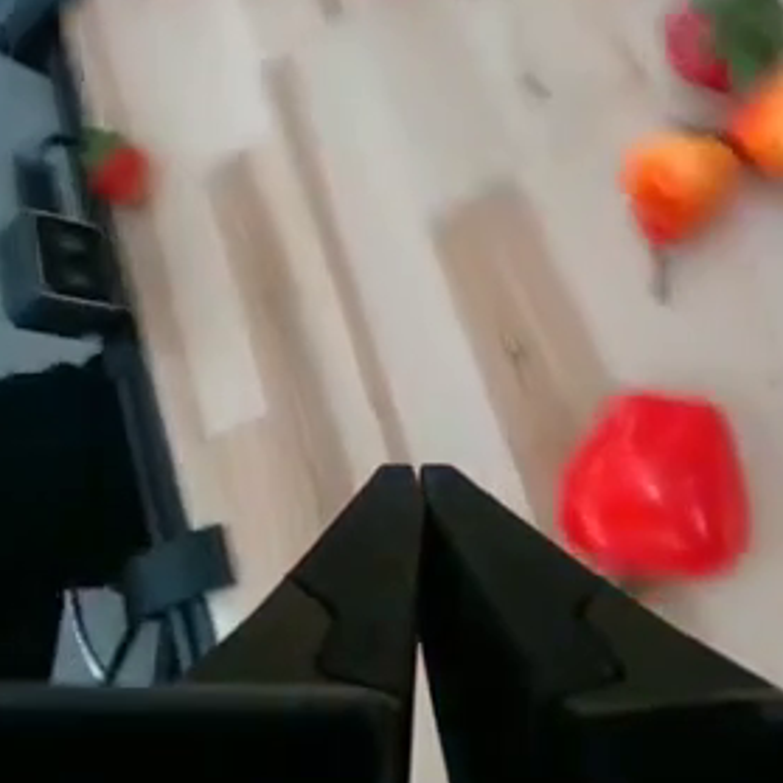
[INFO] the glossy red fruit at (x=655, y=517) width across (cm): 5.0
[INFO] the glossy red fruit at (x=655, y=517) distance to camera (cm): 25.6
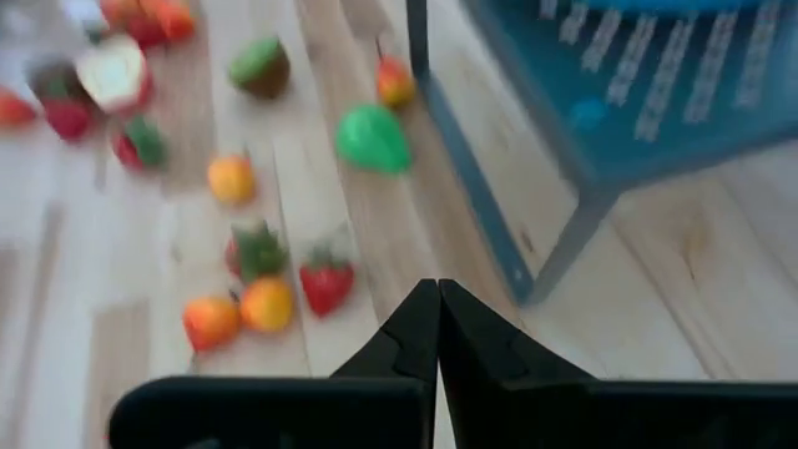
[INFO] the green fruit at (x=369, y=137) width across (cm): 5.0
[INFO] the green fruit at (x=369, y=137) distance to camera (cm): 28.5
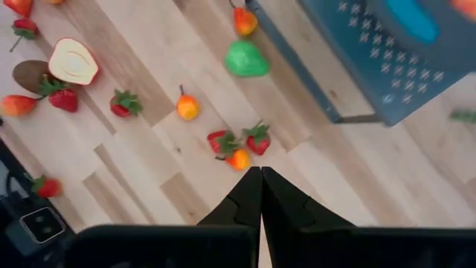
[INFO] the strawberry at (x=126, y=106) width across (cm): 4.2
[INFO] the small orange fruit at (x=187, y=106) distance to camera (cm): 31.8
